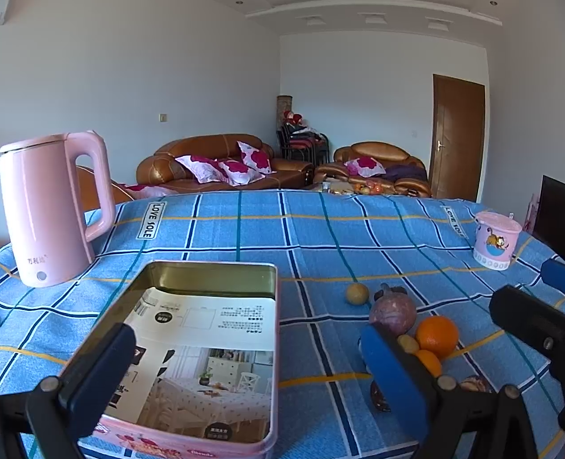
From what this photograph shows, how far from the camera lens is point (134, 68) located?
200.2 cm

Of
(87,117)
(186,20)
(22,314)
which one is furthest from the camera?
(186,20)

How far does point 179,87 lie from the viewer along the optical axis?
255.9cm

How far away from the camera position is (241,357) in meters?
0.219

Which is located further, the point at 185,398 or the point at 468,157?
the point at 468,157

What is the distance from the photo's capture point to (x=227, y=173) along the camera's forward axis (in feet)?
8.242

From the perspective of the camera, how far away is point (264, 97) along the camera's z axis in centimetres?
396.6

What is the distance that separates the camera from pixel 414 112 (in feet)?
11.686

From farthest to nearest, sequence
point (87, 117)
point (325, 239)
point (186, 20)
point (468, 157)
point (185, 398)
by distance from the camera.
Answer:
point (468, 157) > point (186, 20) > point (87, 117) > point (325, 239) > point (185, 398)

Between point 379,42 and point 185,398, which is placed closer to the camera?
point 185,398

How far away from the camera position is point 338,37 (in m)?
3.636

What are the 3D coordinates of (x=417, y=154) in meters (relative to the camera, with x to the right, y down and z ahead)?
(2.095, -1.170, 3.734)

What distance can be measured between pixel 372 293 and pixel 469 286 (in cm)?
17.2

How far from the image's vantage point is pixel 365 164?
3380 millimetres

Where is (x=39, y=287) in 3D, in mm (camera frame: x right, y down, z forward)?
(-348, 78, 270)

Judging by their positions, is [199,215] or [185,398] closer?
[185,398]

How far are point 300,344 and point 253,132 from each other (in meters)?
3.960

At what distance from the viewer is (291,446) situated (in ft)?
0.463

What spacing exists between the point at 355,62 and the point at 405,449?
468.1 cm

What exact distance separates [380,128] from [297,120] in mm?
1315

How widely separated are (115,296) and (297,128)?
4.078 m

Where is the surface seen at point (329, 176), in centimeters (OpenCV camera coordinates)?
(60.8, -68.0, 343.0)

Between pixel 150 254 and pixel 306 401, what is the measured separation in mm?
310
